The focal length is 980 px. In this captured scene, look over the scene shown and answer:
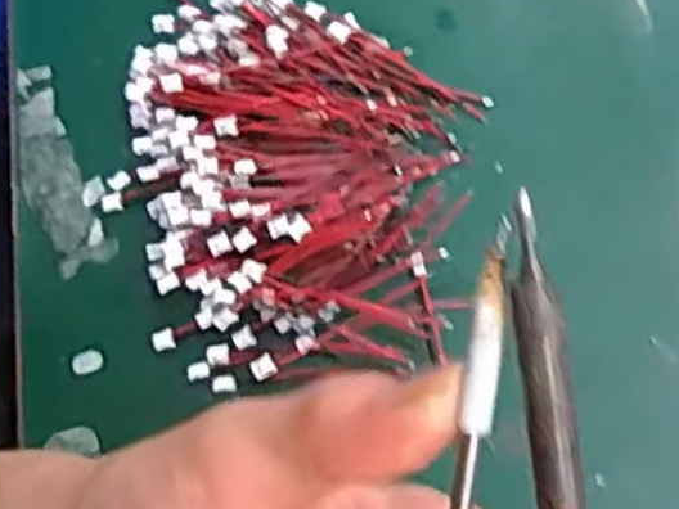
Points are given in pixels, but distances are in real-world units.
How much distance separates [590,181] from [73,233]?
7.65 inches

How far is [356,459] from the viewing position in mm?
176

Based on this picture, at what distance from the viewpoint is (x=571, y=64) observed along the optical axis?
1.201ft

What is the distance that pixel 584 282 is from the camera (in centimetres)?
35.5

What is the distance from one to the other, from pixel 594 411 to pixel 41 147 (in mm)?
229

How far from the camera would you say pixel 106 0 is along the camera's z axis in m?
0.395

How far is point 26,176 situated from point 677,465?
0.853ft

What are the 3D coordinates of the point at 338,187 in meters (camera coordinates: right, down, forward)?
(0.000, -0.025, 0.358)

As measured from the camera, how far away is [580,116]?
0.364 metres

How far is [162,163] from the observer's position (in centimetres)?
36.9

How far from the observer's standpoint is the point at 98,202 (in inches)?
14.84

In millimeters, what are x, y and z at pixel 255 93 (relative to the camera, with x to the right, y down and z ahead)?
(-31, -60, 363)

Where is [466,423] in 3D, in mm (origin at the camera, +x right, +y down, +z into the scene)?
(21, 27, 166)

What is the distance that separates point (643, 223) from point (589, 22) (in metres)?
0.081

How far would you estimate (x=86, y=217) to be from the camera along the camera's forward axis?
1.242 ft

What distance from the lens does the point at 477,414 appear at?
0.165 m

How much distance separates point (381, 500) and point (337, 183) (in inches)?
6.07

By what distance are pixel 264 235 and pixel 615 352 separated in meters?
0.131
